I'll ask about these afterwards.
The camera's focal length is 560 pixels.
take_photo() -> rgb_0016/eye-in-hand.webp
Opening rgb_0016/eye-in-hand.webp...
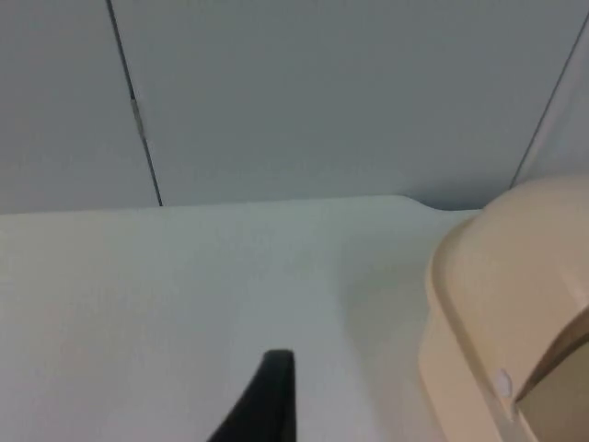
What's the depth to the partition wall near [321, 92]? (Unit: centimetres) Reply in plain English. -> The camera is 52.4 cm from the partition wall near [321, 92].
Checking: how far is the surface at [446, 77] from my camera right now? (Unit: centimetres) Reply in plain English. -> That's 52.8 cm.
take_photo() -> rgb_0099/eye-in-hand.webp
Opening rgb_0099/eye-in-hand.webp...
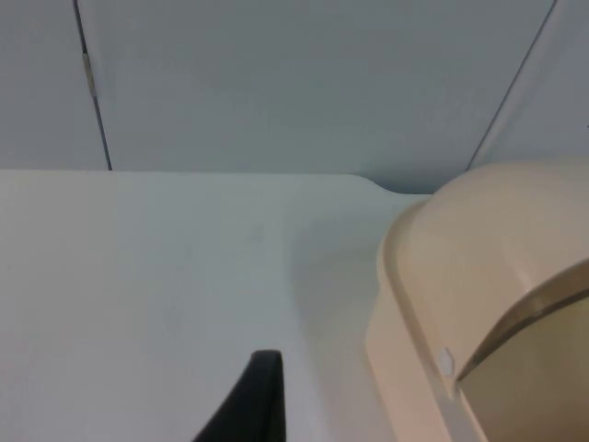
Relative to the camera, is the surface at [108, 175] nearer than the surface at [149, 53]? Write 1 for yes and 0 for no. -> 0
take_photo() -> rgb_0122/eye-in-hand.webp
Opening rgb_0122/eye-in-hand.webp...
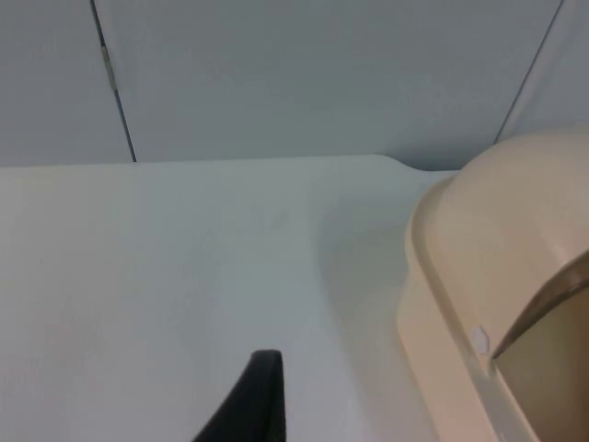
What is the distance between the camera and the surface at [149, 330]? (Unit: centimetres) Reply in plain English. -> Around 48.0 cm.
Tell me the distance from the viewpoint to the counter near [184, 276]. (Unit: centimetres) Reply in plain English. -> 51.7 cm, roughly.
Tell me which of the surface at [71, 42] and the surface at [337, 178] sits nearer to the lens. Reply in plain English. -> Going with the surface at [71, 42].
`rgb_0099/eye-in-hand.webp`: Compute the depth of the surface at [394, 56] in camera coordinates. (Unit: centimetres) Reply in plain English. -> It's roughly 52.1 cm from the lens.
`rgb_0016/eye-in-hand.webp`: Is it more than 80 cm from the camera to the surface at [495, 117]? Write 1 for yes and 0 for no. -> 0
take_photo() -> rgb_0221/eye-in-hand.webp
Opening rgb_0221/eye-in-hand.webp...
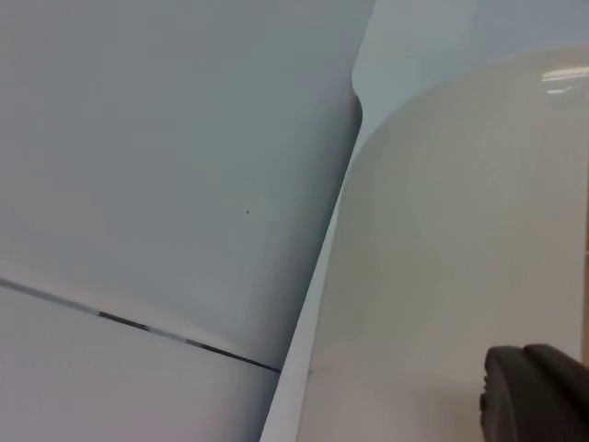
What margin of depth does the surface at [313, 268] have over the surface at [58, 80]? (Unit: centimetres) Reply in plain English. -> Estimated 25.8 cm.
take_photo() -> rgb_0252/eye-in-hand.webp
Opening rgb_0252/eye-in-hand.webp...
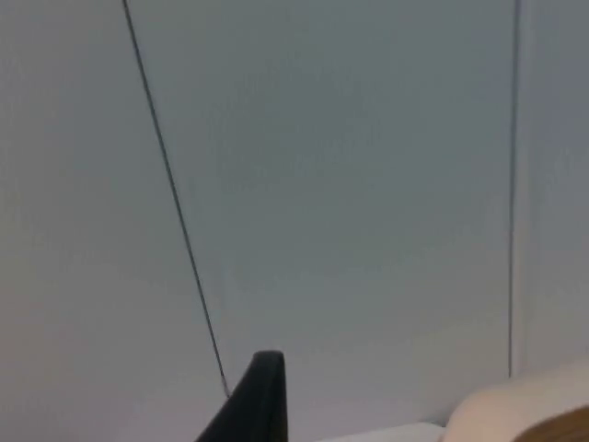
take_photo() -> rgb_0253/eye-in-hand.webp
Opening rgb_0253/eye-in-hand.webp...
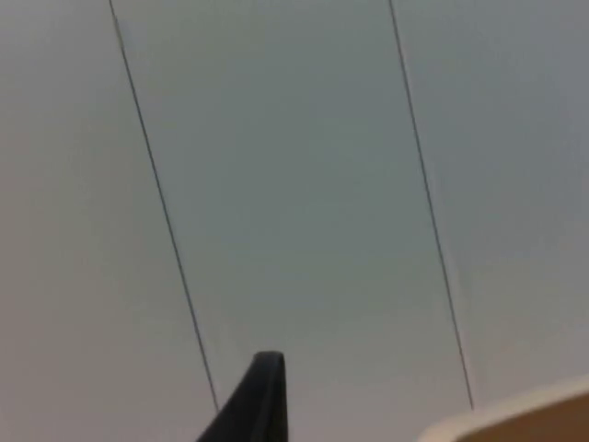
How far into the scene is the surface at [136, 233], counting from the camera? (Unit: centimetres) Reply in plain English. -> 82.4 cm.
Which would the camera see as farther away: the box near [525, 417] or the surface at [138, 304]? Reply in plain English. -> The surface at [138, 304] is deeper.
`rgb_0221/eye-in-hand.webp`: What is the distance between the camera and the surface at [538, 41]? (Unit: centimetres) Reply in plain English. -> The camera is 46.0 cm from the surface at [538, 41].
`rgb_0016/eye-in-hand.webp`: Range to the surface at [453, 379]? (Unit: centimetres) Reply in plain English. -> Roughly 40.1 cm.
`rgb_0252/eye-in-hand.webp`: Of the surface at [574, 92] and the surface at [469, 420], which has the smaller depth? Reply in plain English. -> The surface at [469, 420], it seems.
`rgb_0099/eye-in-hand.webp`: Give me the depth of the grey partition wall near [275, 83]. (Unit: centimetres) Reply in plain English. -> Estimated at 52.9 cm.
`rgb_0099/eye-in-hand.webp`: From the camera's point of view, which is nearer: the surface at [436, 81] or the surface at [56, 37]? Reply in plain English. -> That would be the surface at [56, 37].
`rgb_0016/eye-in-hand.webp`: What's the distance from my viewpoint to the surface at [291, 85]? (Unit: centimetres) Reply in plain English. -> Depth: 51.5 cm.
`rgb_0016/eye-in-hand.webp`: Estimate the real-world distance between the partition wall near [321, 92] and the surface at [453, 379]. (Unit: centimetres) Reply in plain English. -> Roughly 27.8 cm in a straight line.
